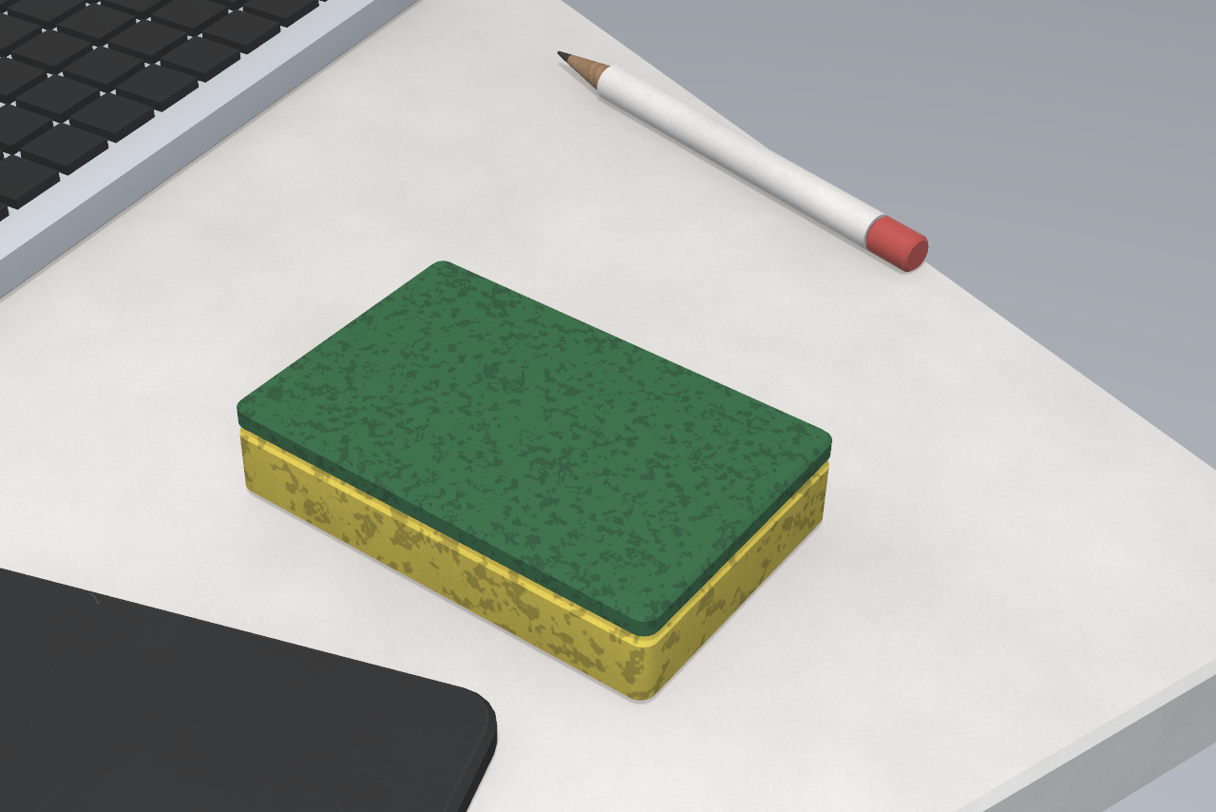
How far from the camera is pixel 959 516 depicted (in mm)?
444

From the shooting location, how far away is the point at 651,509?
0.405 metres

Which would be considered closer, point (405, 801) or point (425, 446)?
point (405, 801)

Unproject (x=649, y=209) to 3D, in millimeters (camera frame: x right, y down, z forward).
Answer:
(11, -53, 538)

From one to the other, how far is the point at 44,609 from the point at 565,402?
0.117 metres

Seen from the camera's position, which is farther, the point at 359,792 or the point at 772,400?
the point at 772,400

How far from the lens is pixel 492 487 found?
41.0 centimetres

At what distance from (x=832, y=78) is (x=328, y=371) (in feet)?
5.269

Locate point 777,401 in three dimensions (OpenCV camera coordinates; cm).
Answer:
(4.1, -0.1, 47.4)

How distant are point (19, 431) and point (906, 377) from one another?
21.0 cm

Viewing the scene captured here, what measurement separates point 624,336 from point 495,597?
10.7 centimetres

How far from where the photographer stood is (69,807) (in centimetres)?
36.3

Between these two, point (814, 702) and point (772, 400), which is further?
point (772, 400)

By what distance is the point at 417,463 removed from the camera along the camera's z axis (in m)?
0.415

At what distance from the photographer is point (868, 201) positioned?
181.2 centimetres

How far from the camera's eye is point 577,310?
19.72 inches

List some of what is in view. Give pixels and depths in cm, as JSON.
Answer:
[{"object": "pen", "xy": [756, 164], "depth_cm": 54.1}]

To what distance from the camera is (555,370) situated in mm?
441
